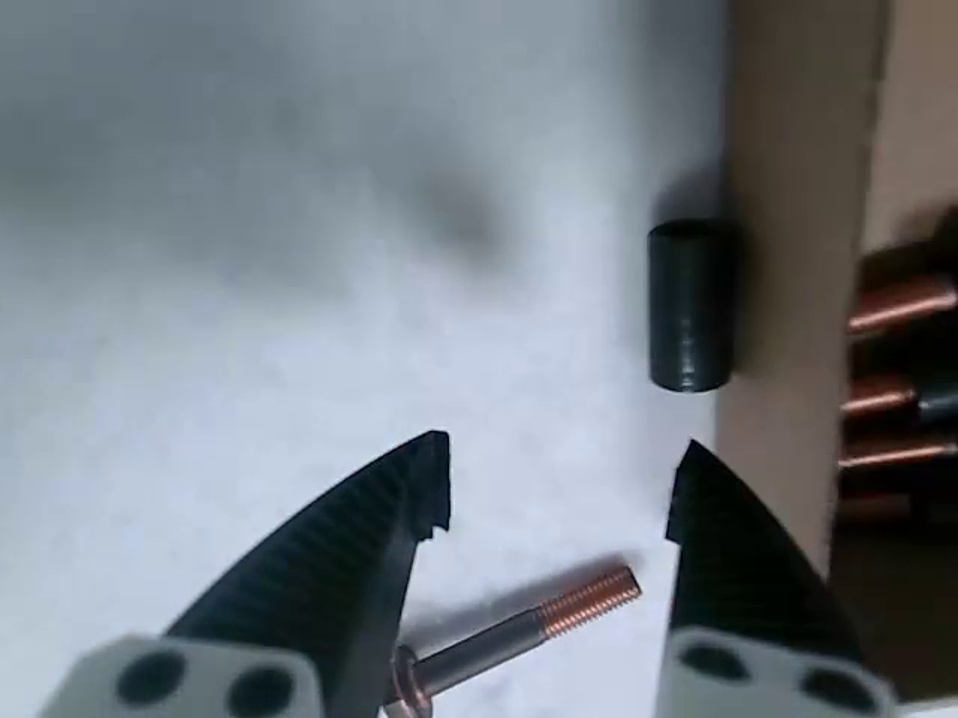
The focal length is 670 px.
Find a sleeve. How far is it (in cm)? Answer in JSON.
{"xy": [689, 304], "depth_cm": 14.4}
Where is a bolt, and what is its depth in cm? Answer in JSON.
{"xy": [517, 630], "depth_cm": 18.3}
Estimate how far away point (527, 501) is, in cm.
17.7
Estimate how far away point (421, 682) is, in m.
0.182
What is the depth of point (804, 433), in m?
0.132
